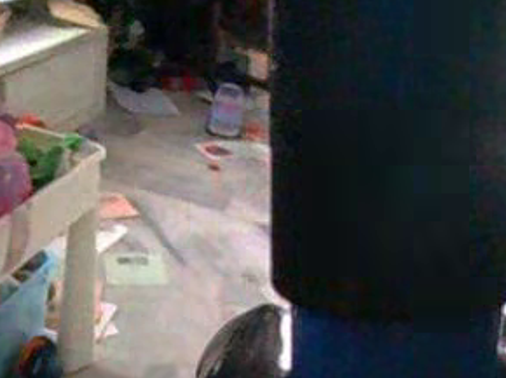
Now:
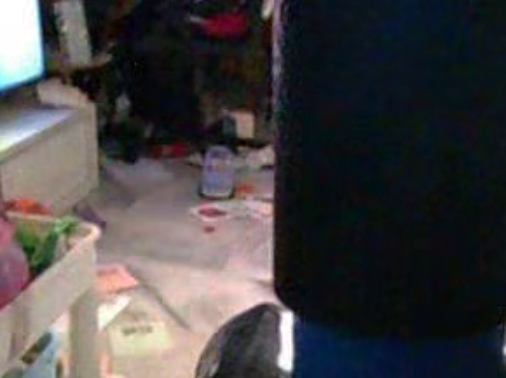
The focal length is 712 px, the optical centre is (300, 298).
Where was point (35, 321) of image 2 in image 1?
[33, 236]
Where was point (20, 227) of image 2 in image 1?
[22, 138]
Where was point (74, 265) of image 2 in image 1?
[76, 184]
